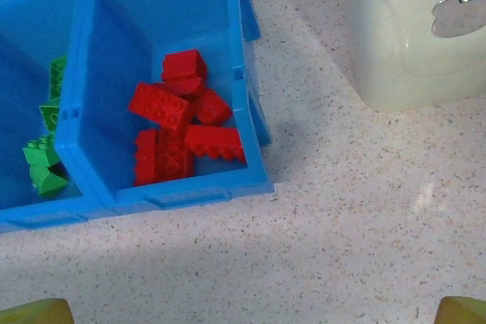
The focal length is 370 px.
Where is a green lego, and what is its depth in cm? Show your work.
Location: (50, 110)
Opposite edges: (49, 101), (49, 130)
Apparent span = 130 - 101 = 29 px
Actual span ≈ 3.4 cm
Distance from the camera = focal length · actual span / apparent span = 370 · 3.4 / 29 = 43.4 cm
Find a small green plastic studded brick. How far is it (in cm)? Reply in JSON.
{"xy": [39, 152], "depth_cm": 38.4}
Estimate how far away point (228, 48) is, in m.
0.423
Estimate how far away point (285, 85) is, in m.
0.389
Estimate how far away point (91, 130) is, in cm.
31.0
